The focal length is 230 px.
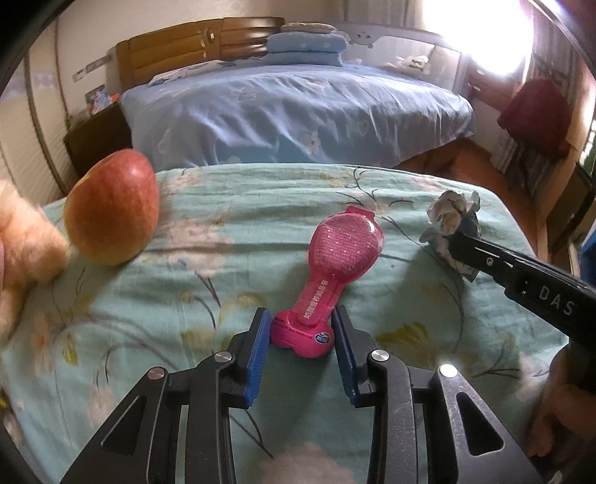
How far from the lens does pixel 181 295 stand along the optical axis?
4.30 inches

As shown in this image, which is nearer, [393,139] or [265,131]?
[265,131]

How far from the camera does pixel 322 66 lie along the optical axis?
3.284 ft

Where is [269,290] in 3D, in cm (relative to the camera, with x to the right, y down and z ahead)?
(-1.6, 1.8, 11.4)

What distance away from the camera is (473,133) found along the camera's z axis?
3.459 feet

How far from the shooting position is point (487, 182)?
1221 millimetres

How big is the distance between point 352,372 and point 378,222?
0.104m

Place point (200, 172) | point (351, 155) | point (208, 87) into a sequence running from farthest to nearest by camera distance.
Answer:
point (351, 155), point (208, 87), point (200, 172)

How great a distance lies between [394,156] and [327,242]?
497 millimetres

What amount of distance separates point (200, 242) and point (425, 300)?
0.136 metres

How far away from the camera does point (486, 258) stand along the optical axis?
99mm

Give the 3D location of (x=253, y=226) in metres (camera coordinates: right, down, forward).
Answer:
(-0.030, -0.018, 0.141)

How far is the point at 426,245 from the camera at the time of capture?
0.448 ft

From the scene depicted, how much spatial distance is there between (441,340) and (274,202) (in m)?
0.134

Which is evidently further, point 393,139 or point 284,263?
point 393,139

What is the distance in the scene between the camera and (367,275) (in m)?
0.121

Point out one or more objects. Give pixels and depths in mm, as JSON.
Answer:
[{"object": "wad", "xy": [453, 220], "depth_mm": 112}, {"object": "red apple", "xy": [112, 209], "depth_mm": 97}, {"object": "teal flowered cloth", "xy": [231, 209], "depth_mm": 150}, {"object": "pink plastic blister pack", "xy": [332, 268], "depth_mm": 111}]

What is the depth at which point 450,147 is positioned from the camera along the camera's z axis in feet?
2.942
